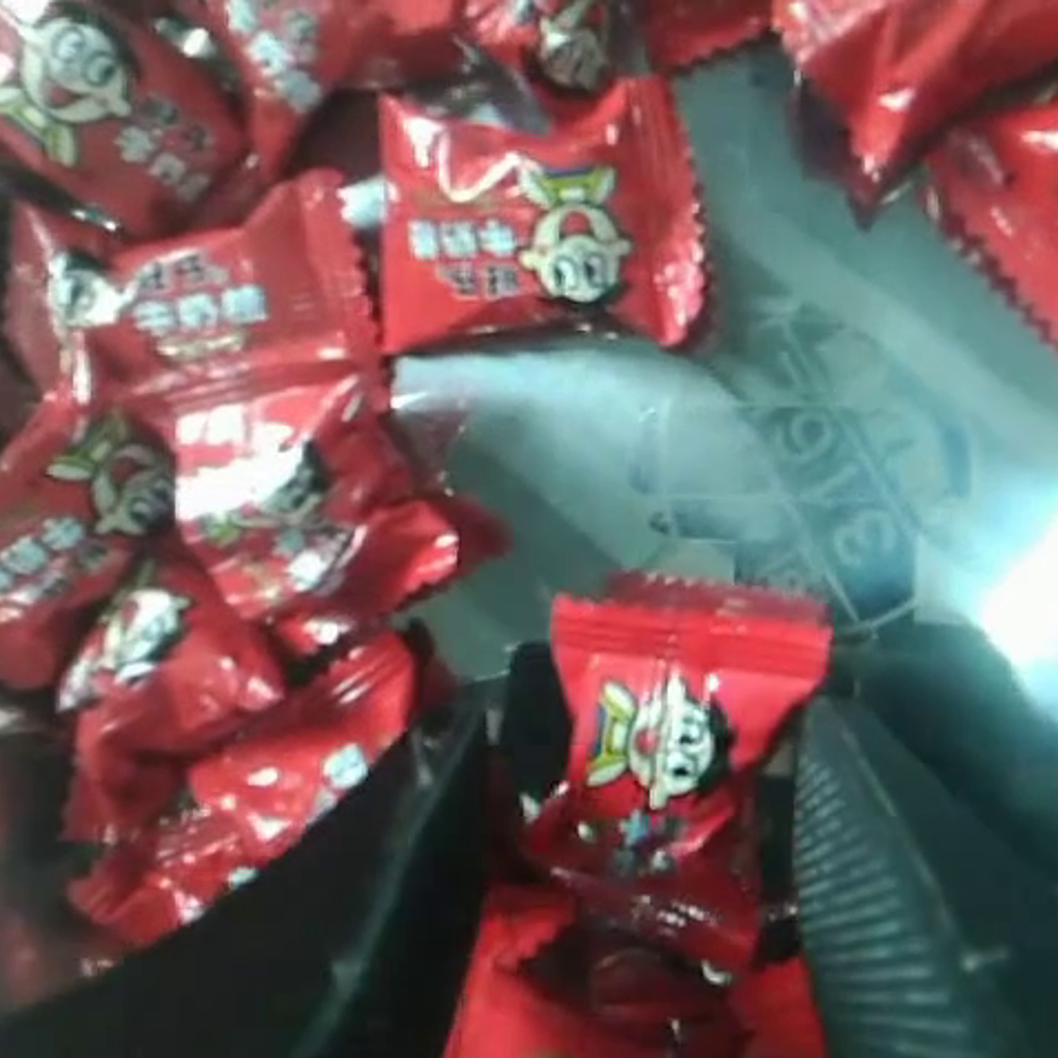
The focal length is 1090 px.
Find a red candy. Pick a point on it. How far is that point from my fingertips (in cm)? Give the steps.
Where the fingertips would meet: pixel (648, 777), depth: about 12.0 cm
Red candy: pixel (515, 231), depth: about 12.0 cm
Forward = object depth - fingertip depth = 12.0 - 12.0 = 0.0 cm
Right of the fingertips: about -1.5 cm
Down from the fingertips: about -6.0 cm
Straight-line distance = sqrt(forward^2 + right^2 + down^2) = sqrt(0.0^2 + (-1.5)^2 + (-6.0)^2) = 6.2 cm
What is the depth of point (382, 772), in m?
0.10
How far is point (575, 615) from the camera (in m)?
0.11
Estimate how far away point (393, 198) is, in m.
0.13
